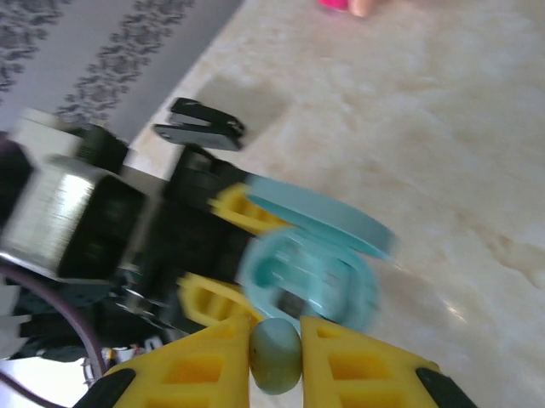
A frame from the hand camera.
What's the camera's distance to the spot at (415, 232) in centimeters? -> 30.4 cm.
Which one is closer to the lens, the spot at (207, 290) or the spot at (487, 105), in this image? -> The spot at (207, 290).
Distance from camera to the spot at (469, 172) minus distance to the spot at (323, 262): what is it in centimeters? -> 16.5 cm.
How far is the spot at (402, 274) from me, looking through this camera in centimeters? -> 29.9 cm.
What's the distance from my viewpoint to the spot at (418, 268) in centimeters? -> 29.4 cm.
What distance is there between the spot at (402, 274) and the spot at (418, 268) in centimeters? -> 1.5 cm.
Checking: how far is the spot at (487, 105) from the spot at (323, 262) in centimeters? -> 27.2 cm.
